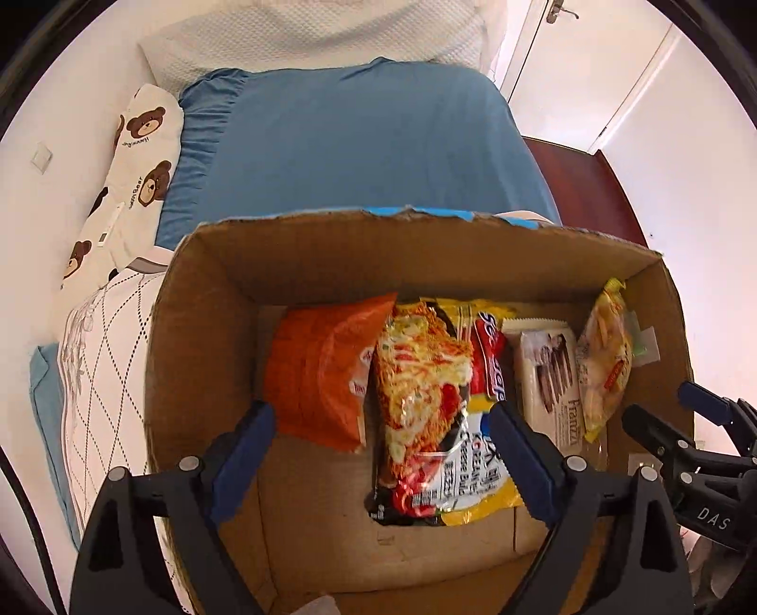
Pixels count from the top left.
Operator: How much jaw opening does the orange crisp bag at 321,349 require? Say it as you would aloud.
Robot: six centimetres
Operator: How far is the orange crisp bag at 321,349 from me, looking through this camera? Say it as you would aloud.
Robot: fifteen centimetres
